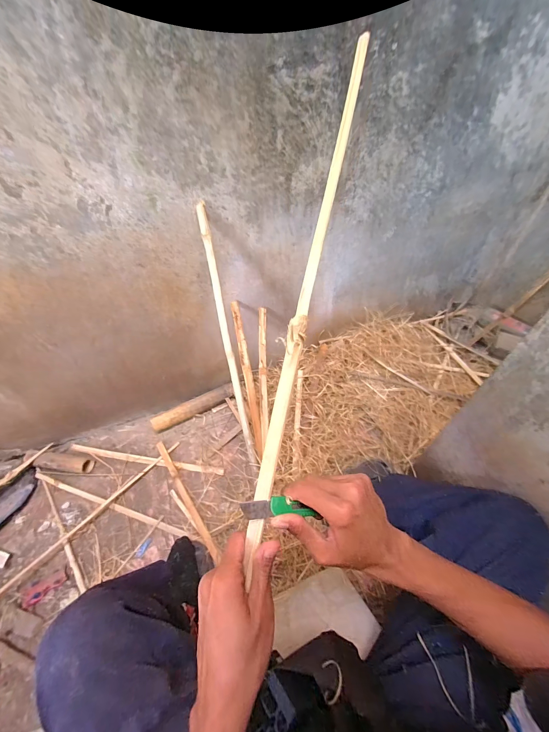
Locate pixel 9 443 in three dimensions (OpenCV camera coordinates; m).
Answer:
(-0.937, 0.274, 1.028)

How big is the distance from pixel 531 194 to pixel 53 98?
1400mm

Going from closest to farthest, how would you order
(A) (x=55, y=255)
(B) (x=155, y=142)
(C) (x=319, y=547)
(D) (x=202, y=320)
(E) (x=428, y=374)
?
(C) (x=319, y=547), (B) (x=155, y=142), (A) (x=55, y=255), (D) (x=202, y=320), (E) (x=428, y=374)

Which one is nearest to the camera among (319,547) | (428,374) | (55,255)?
(319,547)

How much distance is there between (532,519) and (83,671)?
68.5 centimetres

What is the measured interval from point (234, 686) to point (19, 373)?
3.136 feet

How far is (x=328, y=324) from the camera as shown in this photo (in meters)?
1.118

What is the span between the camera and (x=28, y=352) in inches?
31.48

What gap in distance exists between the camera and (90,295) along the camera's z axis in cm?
75.1

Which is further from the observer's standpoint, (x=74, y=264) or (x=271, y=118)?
(x=74, y=264)

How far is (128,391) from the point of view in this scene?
1059mm

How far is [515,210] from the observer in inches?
41.91

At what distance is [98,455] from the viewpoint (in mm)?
1065

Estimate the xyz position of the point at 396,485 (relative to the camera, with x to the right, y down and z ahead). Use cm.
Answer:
(26.3, 25.8, 62.8)

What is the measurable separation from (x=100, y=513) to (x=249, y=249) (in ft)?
3.154

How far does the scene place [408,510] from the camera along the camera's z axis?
0.601 meters

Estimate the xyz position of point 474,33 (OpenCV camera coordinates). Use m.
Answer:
(0.434, -0.723, 0.631)

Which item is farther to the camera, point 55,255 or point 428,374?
point 428,374

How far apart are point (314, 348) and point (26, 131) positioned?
3.125 ft

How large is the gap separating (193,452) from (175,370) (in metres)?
0.311

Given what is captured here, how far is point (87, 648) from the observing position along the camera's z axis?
0.354 metres

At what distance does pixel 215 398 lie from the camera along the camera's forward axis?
113.3 centimetres

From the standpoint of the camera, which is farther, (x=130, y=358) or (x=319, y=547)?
(x=130, y=358)
